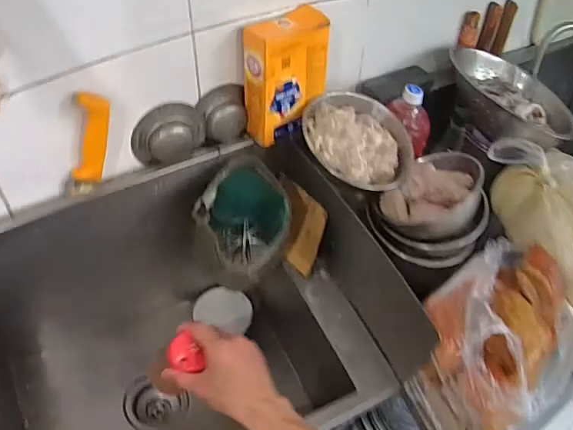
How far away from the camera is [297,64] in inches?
24.91

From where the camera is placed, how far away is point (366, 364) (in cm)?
64.2

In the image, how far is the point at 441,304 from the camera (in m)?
0.60

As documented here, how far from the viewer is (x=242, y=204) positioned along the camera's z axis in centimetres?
67.3

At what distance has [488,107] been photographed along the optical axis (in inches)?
28.37

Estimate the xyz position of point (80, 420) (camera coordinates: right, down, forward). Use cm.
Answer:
(-33.9, 36.5, 72.2)

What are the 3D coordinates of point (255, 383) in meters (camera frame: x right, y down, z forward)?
(-0.025, 0.174, 0.481)

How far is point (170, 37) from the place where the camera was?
1.795 feet

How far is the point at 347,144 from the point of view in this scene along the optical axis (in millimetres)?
664

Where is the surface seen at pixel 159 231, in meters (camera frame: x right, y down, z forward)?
(-0.204, 0.027, 0.744)

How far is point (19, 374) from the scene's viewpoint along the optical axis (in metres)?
0.75

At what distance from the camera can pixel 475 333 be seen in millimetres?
514
